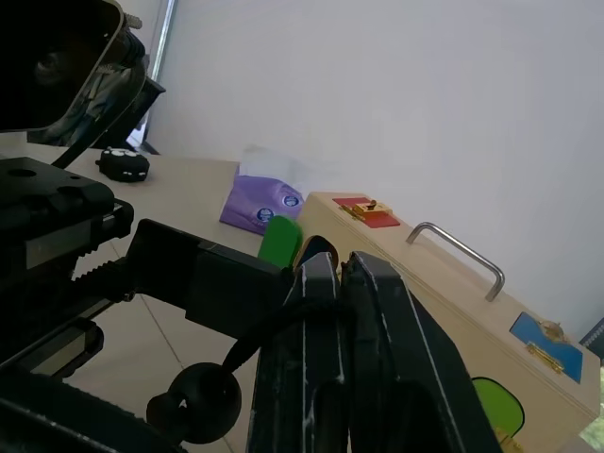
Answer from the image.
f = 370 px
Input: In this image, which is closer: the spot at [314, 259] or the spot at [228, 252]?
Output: spot at [314, 259]
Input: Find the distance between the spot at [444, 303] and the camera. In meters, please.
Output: 0.309
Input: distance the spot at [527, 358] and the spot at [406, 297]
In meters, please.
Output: 0.263
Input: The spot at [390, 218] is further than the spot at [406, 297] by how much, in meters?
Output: 0.357
